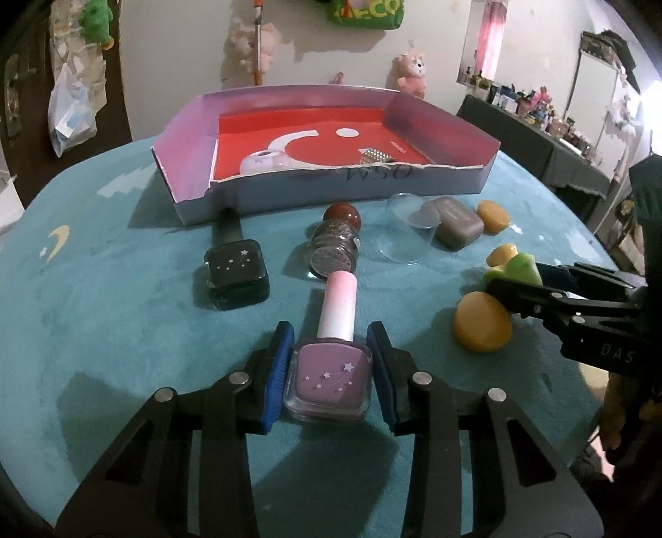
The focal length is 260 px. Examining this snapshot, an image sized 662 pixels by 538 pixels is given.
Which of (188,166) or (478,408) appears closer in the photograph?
(478,408)

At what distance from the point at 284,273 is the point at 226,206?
2.69 inches

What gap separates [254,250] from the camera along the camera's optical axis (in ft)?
0.457

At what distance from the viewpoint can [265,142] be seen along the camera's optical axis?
0.958 ft

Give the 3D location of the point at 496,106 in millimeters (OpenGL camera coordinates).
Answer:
(986, 924, -1042)

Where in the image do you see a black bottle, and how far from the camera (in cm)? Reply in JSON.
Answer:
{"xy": [237, 269], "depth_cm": 12.9}

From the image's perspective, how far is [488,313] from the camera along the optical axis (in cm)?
12.3

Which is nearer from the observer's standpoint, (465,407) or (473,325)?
(465,407)

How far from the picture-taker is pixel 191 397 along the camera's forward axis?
67mm

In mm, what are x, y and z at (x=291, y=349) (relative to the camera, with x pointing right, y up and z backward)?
(-16, -38, -108)

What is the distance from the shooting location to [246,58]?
2.501 ft

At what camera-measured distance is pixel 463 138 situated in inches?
10.14

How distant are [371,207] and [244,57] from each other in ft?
3.449

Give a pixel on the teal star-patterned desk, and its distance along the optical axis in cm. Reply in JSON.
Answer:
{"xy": [124, 331], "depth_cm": 11.2}

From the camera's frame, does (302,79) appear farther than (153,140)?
Yes

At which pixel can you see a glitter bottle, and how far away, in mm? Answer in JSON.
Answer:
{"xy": [334, 248], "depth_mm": 139}

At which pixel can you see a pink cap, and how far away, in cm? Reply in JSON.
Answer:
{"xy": [339, 303], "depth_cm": 12.2}

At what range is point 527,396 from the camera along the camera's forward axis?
0.334ft

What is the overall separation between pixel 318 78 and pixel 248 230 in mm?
1162

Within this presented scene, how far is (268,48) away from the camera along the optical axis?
29.64 inches

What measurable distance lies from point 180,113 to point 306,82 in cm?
106.6
